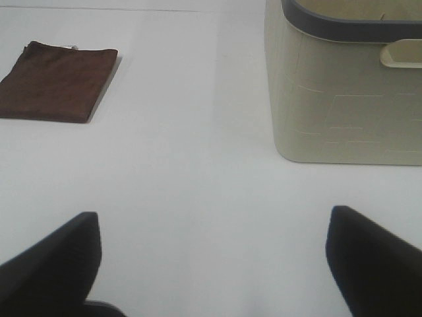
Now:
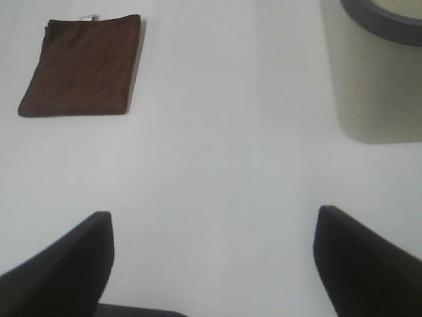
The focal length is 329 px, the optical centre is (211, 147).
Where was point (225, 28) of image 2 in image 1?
[189, 71]
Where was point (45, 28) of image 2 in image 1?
[25, 47]
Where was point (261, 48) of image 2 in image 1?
[217, 88]
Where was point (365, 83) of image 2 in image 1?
[297, 84]
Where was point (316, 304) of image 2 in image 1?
[250, 290]
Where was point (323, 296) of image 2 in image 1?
[256, 282]
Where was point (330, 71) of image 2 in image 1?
[271, 107]
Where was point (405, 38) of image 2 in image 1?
[323, 32]
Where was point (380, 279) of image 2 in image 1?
on the gripper
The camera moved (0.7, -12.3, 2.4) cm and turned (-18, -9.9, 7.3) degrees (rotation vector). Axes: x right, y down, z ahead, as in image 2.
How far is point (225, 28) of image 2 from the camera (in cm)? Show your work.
In image 1: (189, 71)
Lens distortion: small
Corrected for the turn = (189, 71) rotated by (18, 9.9, -7.3) degrees = (229, -51)
Disparity in y = -51 - 28 = -79 px
Pixels from centre = -51 - 147 = -198 px
Depth = (focal length × move down - pixels from centre × move ahead) / disparity = (329 × (-12.3) - (-198) × 2.4) / (-79) = (-4046.7 - (-475.2)) / (-79) = -3571.5 / (-79) = 45.2 cm
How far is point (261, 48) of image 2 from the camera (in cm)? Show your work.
In image 1: (217, 88)
Lens distortion: small
Corrected for the turn = (217, 88) rotated by (18, 9.9, -7.3) degrees = (263, -36)
Disparity in y = -36 - 48 = -84 px
Pixels from centre = -36 - 147 = -183 px
Depth = (focal length × move down - pixels from centre × move ahead) / disparity = (329 × (-12.3) - (-183) × 2.4) / (-84) = (-4046.7 - (-439.2)) / (-84) = -3607.5 / (-84) = 42.9 cm
